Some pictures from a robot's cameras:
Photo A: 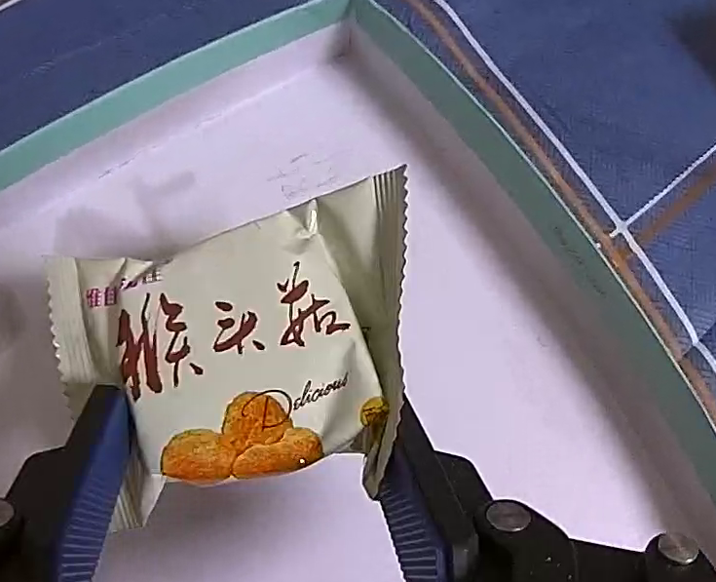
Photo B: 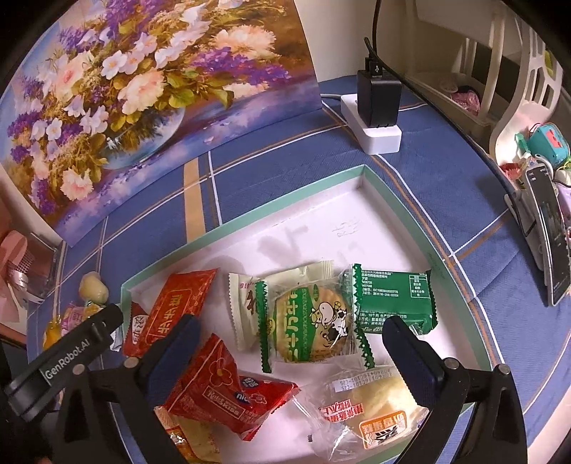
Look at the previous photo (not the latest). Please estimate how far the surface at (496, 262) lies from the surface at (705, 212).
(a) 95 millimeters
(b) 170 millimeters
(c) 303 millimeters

(a) 95 millimeters

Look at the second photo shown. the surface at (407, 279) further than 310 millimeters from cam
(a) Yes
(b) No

(b) No

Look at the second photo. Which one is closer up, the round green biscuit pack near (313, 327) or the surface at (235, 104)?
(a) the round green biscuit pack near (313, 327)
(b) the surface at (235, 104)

(a) the round green biscuit pack near (313, 327)

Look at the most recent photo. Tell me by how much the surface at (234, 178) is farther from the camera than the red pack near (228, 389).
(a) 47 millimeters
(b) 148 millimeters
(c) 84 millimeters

(b) 148 millimeters

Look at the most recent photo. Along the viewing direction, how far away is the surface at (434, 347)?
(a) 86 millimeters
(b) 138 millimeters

(b) 138 millimeters

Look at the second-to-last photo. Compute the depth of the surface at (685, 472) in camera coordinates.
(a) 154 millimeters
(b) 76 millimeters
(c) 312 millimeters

(a) 154 millimeters

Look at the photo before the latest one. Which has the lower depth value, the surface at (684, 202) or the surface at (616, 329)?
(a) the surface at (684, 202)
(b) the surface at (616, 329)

(b) the surface at (616, 329)

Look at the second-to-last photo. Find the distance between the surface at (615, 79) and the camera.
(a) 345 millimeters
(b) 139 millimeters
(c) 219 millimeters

(c) 219 millimeters

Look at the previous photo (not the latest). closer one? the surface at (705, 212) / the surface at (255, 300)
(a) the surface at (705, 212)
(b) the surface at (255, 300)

(b) the surface at (255, 300)

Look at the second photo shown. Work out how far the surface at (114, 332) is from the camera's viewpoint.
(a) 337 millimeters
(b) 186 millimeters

(b) 186 millimeters

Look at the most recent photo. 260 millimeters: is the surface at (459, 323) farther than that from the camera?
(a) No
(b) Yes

(a) No

